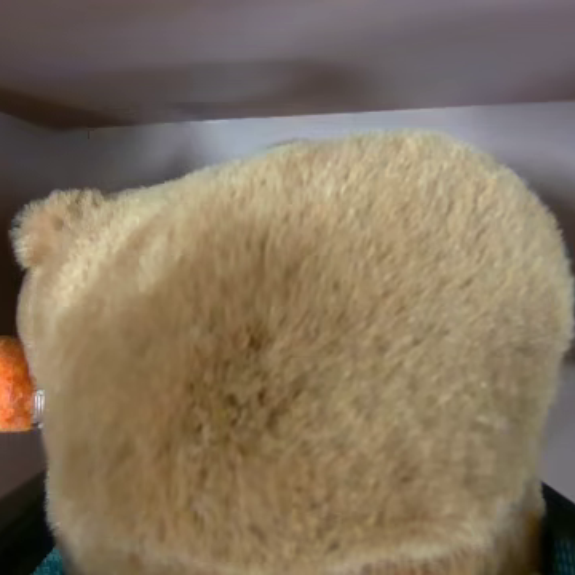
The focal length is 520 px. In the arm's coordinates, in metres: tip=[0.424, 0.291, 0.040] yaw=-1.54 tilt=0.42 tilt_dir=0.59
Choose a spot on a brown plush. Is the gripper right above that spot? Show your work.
Brown plush: at (297, 309)
Spot straight below the gripper: (326, 404)
Gap right in the image ≈ 0.007 m, after correcting for the viewing angle (in raw pixels, the point is left of the landing spot)
Gap up in the image ≈ 0.034 m
Image right, in the arm's axes = (cos(yaw), sin(yaw)) = (cos(-1.54), sin(-1.54)) = (0.031, -1.000)
Image up, in the arm's axes = (-sin(yaw), cos(yaw)) = (1.000, 0.031)
Move = gap right × image right + gap up × image up = 0.007 × (0.031, -1.000) + 0.034 × (1.000, 0.031) = (0.034, -0.006) m
Goal = tip + move = (0.424, 0.291) + (0.034, -0.006) = (0.458, 0.285) m
Length of the move = √(0.034² + (-0.006)²) = 0.035 m
Lined up (within 0.02 m)? 0.035 ≥ 0.02, so no
